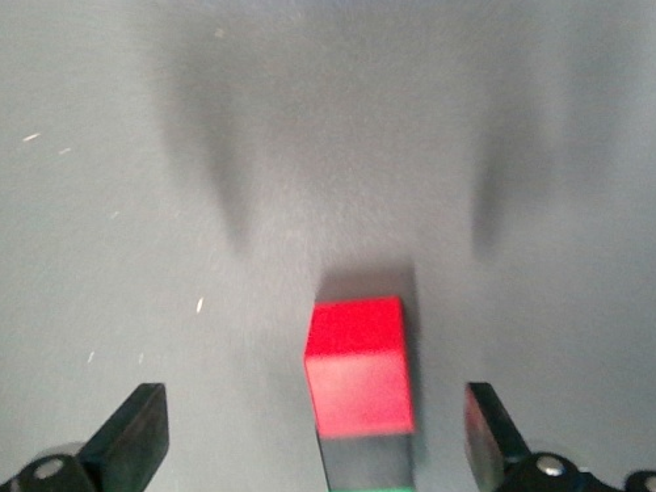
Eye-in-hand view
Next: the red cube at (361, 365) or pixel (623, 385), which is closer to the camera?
The red cube at (361, 365).
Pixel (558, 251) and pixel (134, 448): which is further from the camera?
Pixel (558, 251).
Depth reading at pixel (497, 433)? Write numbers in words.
One hundred twenty millimetres.
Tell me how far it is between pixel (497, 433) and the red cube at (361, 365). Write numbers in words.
Fifty-nine millimetres.
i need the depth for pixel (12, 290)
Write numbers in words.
Two hundred nine millimetres.
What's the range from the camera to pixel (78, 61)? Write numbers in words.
One hundred sixty-nine millimetres.
